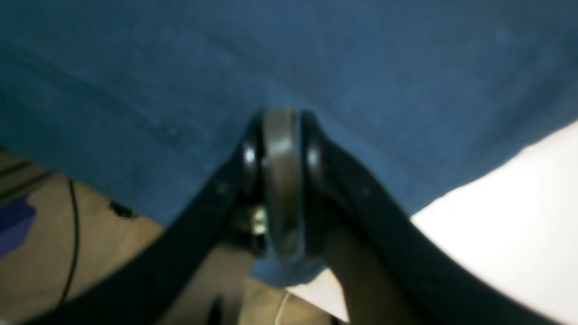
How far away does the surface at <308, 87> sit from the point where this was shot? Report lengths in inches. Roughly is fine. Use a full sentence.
Relative to the camera, the surface at <308, 87> sits at a depth of 5 in.
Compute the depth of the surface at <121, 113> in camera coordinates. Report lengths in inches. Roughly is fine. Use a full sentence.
Along the camera's viewing axis, the surface at <121, 113> is 5 in out.
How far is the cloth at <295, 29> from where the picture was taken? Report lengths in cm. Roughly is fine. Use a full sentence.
The depth of the cloth at <295, 29> is 13 cm.
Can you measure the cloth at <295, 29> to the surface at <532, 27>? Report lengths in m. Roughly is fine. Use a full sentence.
Measured point to point, the cloth at <295, 29> and the surface at <532, 27> are 0.09 m apart.
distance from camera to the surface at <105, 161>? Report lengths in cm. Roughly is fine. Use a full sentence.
From where the picture was taken, the surface at <105, 161> is about 15 cm away.
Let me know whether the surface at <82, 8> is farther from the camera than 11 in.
No
